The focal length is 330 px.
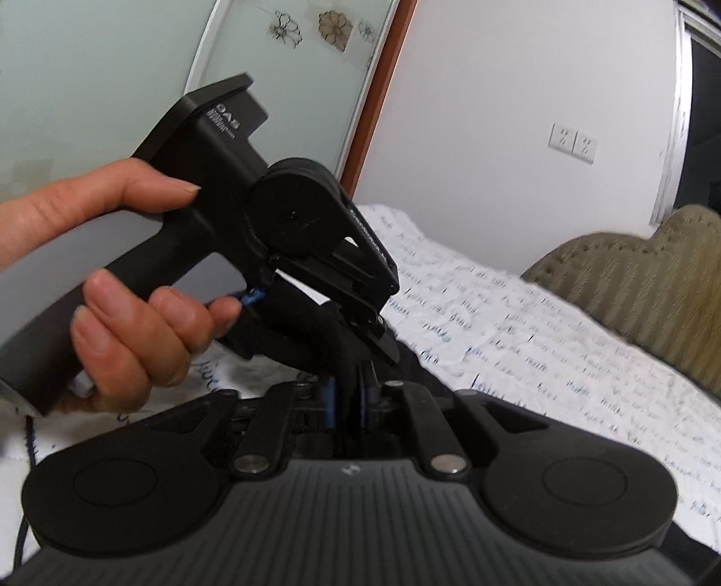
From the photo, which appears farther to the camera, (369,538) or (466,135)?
(466,135)

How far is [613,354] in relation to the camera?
1.637ft

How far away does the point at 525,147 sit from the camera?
0.981 meters

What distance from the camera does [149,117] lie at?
23.12 inches

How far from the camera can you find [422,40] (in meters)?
1.083

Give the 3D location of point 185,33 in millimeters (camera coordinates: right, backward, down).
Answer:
(-375, -531, -575)

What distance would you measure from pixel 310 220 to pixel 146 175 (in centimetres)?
8.3

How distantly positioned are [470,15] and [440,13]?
13.2 cm

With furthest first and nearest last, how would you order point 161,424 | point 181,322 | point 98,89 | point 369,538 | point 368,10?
point 368,10, point 98,89, point 181,322, point 161,424, point 369,538

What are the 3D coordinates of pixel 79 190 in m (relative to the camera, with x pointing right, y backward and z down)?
(-0.105, -0.094, -0.037)

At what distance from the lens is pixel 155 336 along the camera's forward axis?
0.306 feet

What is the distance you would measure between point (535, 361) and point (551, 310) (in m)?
0.282

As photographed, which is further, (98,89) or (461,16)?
(461,16)

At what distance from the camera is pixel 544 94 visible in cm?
89.7

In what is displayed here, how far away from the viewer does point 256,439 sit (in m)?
0.064

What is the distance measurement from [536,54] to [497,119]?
0.332 metres

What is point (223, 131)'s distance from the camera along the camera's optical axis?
14.2 centimetres

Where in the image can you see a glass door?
[135,68]
